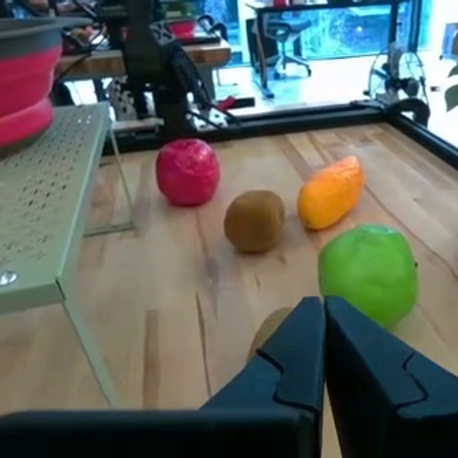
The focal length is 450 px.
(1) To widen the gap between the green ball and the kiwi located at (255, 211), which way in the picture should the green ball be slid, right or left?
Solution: right
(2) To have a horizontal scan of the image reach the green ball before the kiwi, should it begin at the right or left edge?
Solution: right
